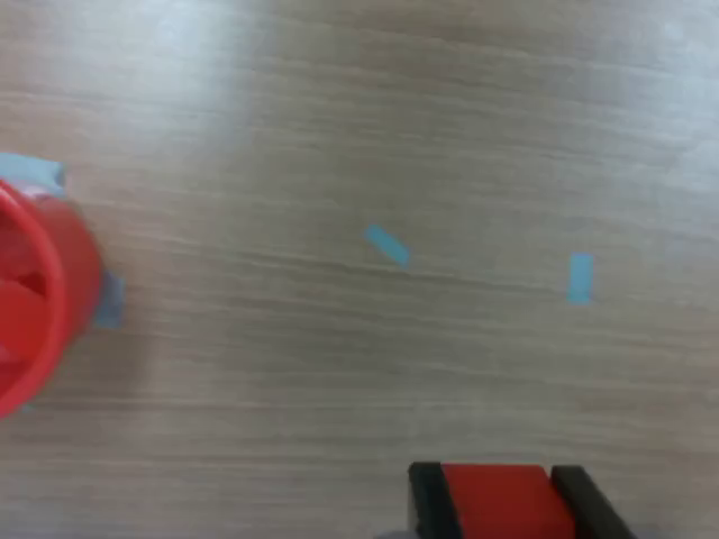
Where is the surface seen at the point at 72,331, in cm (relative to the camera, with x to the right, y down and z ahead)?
(-10.2, 2.2, 24.7)

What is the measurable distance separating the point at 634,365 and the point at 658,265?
0.162 ft

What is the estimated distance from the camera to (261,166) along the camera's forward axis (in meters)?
0.306

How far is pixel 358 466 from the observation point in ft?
1.080

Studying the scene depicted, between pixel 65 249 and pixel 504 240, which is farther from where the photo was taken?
pixel 504 240

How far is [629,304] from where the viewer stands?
1.082 feet

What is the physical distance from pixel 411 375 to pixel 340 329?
4.1 cm

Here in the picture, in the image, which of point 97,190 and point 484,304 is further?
point 484,304

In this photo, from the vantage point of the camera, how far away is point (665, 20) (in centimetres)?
31.3

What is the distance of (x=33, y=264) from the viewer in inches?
11.65

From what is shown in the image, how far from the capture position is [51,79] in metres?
0.293

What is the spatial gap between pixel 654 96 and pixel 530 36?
0.064 metres

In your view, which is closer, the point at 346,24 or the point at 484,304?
the point at 346,24

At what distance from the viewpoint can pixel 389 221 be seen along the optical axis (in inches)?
12.37

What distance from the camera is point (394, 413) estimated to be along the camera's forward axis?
1.073 ft

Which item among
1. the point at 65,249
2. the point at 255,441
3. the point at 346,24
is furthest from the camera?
the point at 255,441

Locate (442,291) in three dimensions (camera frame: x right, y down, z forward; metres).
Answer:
(0.039, 0.009, 0.321)

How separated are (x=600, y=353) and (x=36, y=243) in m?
0.250

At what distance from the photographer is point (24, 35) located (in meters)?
0.290

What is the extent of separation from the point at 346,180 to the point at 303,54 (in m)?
0.057

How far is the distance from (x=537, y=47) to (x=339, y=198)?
0.364 ft

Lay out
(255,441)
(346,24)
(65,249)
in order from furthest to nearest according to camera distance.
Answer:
1. (255,441)
2. (346,24)
3. (65,249)

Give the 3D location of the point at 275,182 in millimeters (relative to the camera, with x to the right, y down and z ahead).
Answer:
(-37, -40, 307)
